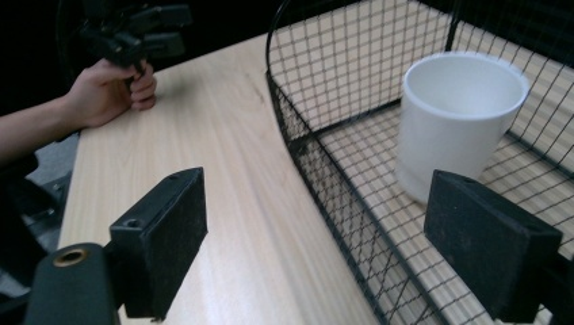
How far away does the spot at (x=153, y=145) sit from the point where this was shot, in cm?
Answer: around 38.3 centimeters
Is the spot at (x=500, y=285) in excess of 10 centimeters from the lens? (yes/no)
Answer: no
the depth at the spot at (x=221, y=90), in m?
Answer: around 0.445 meters
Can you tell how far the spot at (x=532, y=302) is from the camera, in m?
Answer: around 0.065 meters
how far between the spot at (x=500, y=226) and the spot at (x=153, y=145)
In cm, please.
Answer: around 38.9 centimeters
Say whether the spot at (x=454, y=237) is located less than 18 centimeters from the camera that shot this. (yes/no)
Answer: yes
